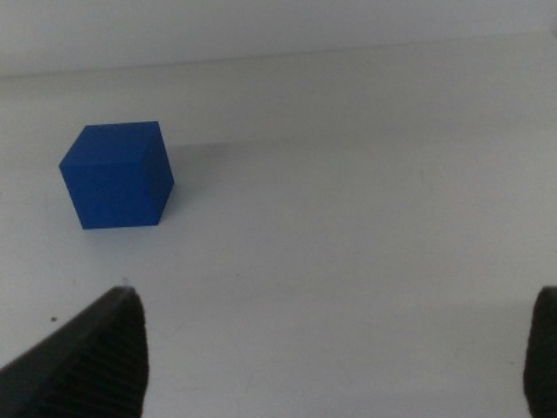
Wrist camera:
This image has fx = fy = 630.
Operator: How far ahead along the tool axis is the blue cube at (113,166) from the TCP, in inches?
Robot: about 10.4 inches
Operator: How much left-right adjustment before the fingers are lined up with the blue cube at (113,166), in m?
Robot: 0.125 metres left
